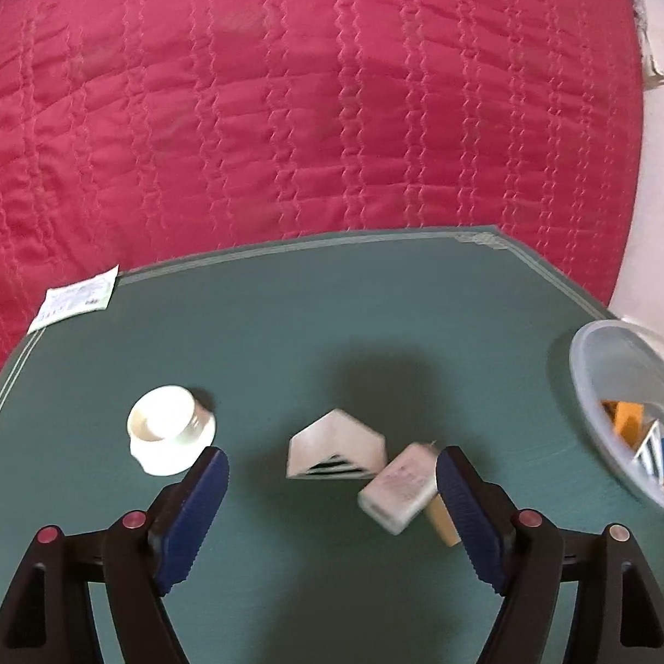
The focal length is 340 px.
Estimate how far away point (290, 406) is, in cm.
23.3
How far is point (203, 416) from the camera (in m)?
0.216
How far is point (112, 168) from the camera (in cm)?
34.6
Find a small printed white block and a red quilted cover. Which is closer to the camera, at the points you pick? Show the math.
Small printed white block: pixel (336, 448), depth: about 17.4 cm
Red quilted cover: pixel (97, 122), depth: about 29.6 cm
Comparison: 17.4 < 29.6
Closer to the camera: small printed white block
